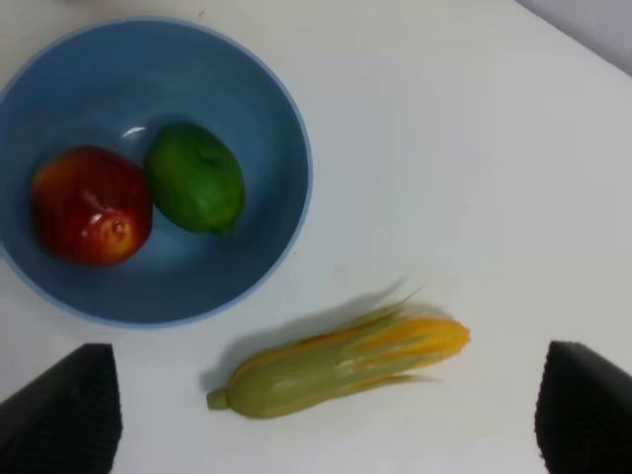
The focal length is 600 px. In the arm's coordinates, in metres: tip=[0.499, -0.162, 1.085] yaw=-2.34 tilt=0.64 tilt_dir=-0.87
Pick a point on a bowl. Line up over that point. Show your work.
Bowl: pixel (259, 89)
Going straight down, the gripper lands at: (272, 387)
Gap right in the image ≈ -0.014 m
Gap up in the image ≈ 0.195 m
Image right, in the arm's axes = (cos(yaw), sin(yaw)) = (cos(-2.34), sin(-2.34)) = (-0.696, -0.718)
Image up, in the arm's axes = (-sin(yaw), cos(yaw)) = (0.718, -0.696)
Move = gap right × image right + gap up × image up = -0.014 × (-0.696, -0.718) + 0.195 × (0.718, -0.696) = (0.150, -0.126) m
Goal = tip + move = (0.499, -0.162) + (0.150, -0.126) = (0.649, -0.288) m
Length of the move = √(0.150² + (-0.126)²) = 0.196 m
Lined up before moving (within 0.02 m)? 0.196 ≥ 0.02, so no
